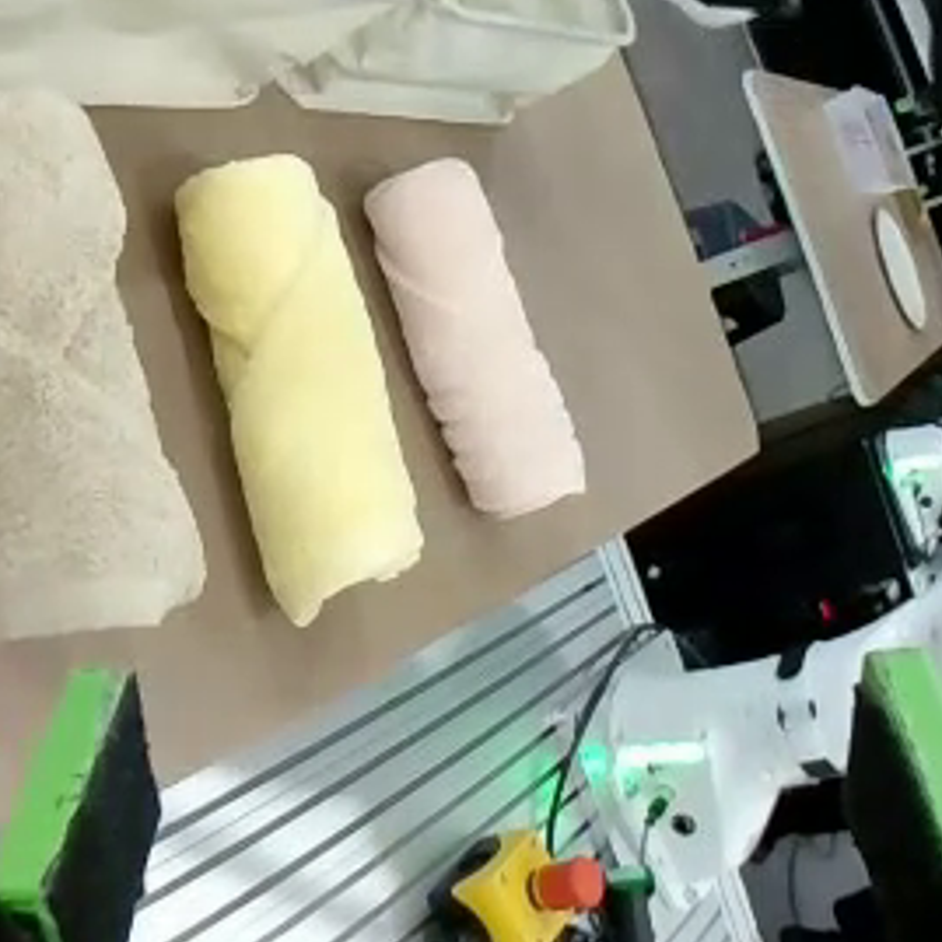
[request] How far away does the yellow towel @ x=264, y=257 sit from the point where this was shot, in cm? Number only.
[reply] 58.5
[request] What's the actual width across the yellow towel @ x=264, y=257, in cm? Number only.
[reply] 7.4
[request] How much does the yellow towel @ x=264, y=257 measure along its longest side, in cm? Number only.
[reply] 20.3
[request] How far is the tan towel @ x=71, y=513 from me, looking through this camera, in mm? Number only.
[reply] 421
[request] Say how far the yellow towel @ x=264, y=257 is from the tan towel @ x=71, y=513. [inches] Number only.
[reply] 7.7
